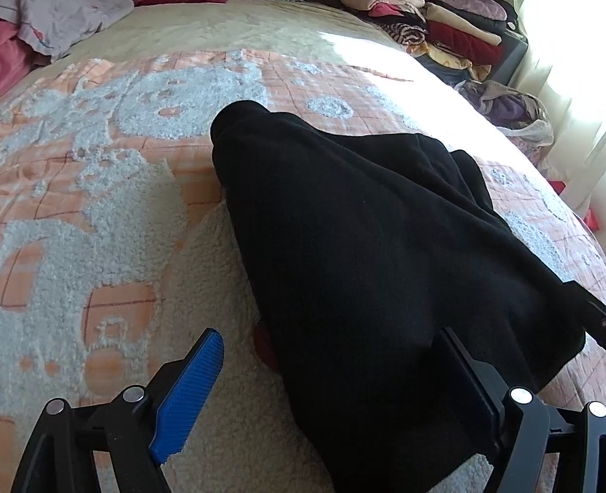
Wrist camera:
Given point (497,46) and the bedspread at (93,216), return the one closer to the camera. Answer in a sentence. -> Measured from the camera, the closer of point (497,46) and the bedspread at (93,216) is the bedspread at (93,216).
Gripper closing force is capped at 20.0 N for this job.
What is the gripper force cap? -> 20.0 N
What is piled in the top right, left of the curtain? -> folded clothes or fabrics
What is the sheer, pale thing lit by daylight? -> It is a curtain.
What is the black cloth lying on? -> a patterned bedspread
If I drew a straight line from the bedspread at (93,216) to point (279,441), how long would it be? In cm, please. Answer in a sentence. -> The 3D distance between the bedspread at (93,216) and point (279,441) comes to 19.0 cm.
